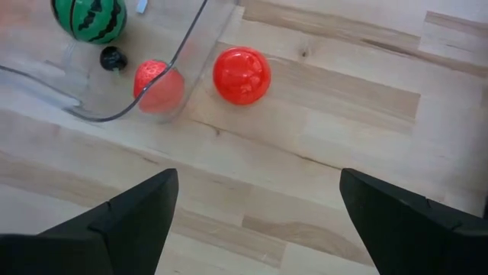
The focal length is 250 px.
Query: Between the glossy red ball-shaped toy fruit at (x=241, y=67) and the small watermelon at (x=92, y=19), which would min() with key set to pixel x return, the small watermelon at (x=92, y=19) or the glossy red ball-shaped toy fruit at (x=241, y=67)?
Result: The small watermelon
Query: To move the small watermelon at (x=92, y=19) onto the spot of the glossy red ball-shaped toy fruit at (x=241, y=67) by the shortest path, which way does it go in the image, right or left?
Result: Right
